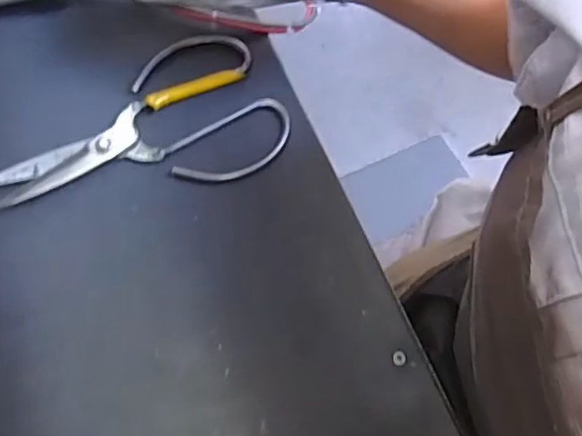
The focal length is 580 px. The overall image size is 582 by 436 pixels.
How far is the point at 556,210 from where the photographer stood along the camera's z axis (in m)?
0.21

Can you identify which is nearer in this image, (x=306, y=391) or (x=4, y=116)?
(x=306, y=391)

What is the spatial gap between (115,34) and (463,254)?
0.31 m

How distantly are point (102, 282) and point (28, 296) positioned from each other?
43mm

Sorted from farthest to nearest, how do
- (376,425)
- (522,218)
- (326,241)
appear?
1. (326,241)
2. (376,425)
3. (522,218)

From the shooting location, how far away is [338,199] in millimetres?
396

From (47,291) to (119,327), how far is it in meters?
0.05

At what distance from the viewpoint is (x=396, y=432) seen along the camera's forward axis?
34.8cm

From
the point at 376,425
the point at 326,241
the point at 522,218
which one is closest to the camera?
the point at 522,218

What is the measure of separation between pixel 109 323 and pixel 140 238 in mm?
55

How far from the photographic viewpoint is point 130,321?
36.9 centimetres

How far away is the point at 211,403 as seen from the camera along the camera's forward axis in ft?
1.15

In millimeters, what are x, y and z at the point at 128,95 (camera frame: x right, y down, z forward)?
(-118, -91, 421)

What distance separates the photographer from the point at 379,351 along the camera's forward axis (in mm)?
362

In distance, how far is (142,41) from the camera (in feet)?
1.43

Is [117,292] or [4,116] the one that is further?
[4,116]

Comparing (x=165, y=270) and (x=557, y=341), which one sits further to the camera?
(x=165, y=270)

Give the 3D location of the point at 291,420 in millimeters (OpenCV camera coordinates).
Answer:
(1, 113, 349)

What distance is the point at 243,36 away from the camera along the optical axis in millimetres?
442

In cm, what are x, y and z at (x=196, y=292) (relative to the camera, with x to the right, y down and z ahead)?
(-5.8, 4.5, 37.6)

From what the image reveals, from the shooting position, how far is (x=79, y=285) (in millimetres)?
375

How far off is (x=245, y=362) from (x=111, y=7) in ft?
0.97

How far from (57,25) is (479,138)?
0.99 m
